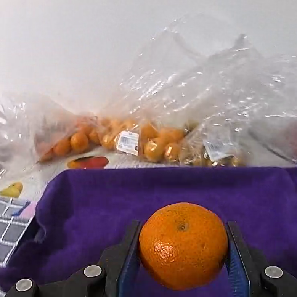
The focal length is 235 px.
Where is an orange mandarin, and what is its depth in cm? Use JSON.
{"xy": [183, 244], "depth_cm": 9.1}
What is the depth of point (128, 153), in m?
0.41
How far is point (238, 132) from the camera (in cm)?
32.8
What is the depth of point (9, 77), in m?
0.48
